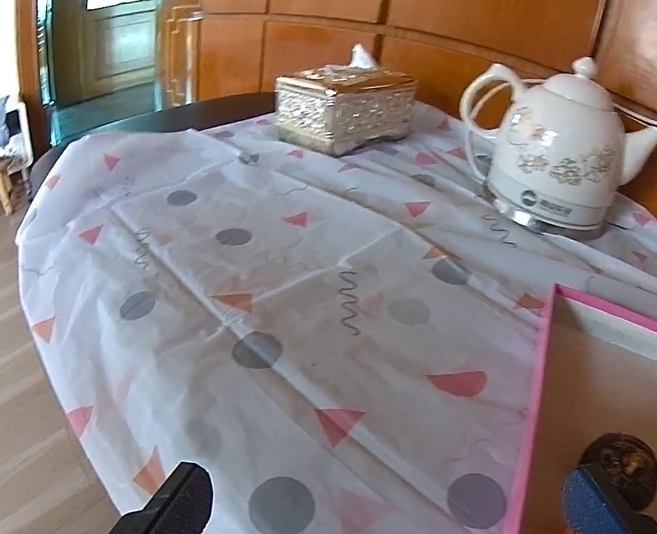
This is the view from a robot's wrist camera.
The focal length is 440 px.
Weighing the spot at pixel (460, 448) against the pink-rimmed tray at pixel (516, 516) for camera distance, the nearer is the pink-rimmed tray at pixel (516, 516).
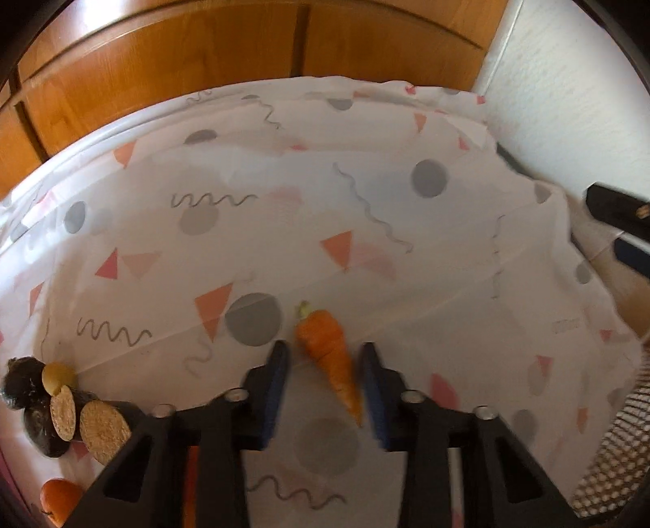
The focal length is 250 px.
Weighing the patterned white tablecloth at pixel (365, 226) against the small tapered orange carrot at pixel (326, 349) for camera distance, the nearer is the small tapered orange carrot.
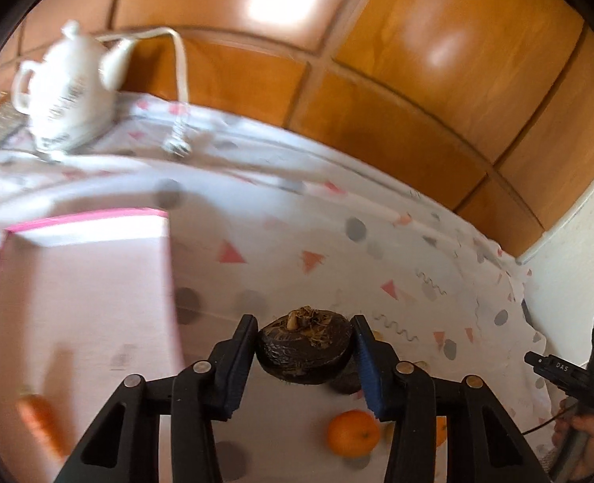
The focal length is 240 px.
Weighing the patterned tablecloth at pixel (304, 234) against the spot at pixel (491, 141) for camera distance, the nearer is the patterned tablecloth at pixel (304, 234).
